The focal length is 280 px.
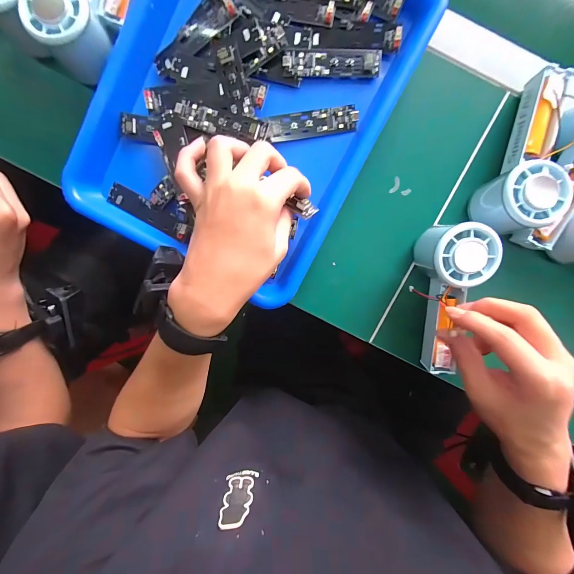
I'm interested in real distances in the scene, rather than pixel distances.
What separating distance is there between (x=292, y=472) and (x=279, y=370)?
0.268 m

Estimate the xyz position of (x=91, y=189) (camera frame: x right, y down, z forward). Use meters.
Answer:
(-0.201, -0.100, 0.292)

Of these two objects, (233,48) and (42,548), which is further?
(233,48)

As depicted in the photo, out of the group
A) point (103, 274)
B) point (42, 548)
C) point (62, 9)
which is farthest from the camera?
point (103, 274)

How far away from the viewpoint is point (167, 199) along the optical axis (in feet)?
0.946

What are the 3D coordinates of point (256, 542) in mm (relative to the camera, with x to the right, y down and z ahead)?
(-19, 165, 183)

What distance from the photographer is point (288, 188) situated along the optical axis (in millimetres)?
217

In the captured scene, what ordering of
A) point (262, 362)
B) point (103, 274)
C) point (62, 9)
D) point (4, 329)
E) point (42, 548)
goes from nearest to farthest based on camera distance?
point (42, 548) → point (62, 9) → point (4, 329) → point (103, 274) → point (262, 362)

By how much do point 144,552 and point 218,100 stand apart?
0.346 meters

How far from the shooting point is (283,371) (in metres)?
0.506

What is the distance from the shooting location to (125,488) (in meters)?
0.206

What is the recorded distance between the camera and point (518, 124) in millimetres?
277

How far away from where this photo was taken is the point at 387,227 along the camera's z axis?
0.313 metres

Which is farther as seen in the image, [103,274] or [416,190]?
[103,274]

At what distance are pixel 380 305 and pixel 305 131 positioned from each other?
201mm

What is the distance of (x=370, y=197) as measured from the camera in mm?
310

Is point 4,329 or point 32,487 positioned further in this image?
point 4,329

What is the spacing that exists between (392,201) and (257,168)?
0.539 feet

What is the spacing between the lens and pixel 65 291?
319 mm

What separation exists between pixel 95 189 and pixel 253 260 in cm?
21.1

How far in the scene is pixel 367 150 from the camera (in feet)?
0.902

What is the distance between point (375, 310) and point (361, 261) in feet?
0.191

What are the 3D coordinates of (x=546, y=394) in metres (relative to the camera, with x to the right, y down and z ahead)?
(0.180, 0.074, 0.197)
